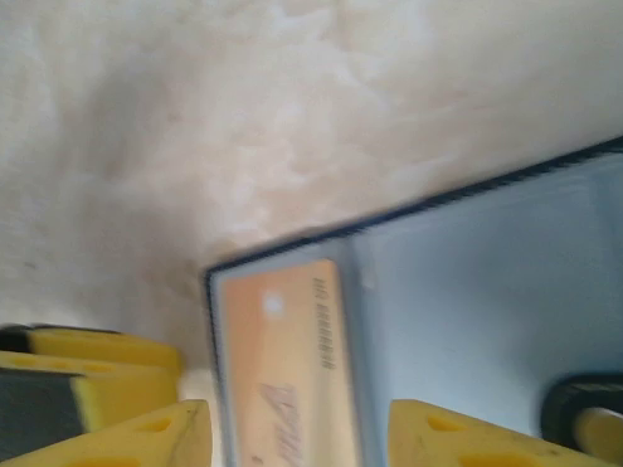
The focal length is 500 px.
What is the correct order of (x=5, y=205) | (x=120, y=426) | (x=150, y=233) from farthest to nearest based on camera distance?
(x=5, y=205), (x=150, y=233), (x=120, y=426)

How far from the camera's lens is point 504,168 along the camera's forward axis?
11.6 cm

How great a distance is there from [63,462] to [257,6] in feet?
0.539

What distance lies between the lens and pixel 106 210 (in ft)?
0.904

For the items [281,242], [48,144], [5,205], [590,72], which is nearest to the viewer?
[590,72]

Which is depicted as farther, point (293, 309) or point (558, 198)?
point (293, 309)

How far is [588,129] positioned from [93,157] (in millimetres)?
266

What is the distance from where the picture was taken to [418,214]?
13.2 cm

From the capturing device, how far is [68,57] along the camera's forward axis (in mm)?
327

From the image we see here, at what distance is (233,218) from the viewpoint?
0.190 m

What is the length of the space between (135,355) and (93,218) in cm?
11.6

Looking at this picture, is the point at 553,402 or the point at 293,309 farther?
the point at 293,309

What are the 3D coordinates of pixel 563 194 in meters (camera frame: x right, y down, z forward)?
(0.054, -0.008, 0.106)

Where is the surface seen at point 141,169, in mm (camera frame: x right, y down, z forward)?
(-85, -32, 246)

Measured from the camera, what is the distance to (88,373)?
0.517 ft

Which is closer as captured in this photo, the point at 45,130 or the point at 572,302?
the point at 572,302

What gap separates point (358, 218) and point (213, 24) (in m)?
0.113

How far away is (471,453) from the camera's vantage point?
0.070m

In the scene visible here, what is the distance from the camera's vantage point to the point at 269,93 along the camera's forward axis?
17.6 centimetres

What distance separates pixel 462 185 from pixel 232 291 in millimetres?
88

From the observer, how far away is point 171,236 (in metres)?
0.223

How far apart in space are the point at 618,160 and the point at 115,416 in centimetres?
15.4

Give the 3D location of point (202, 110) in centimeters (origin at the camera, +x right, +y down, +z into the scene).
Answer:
(-4.6, -5.2, 20.8)
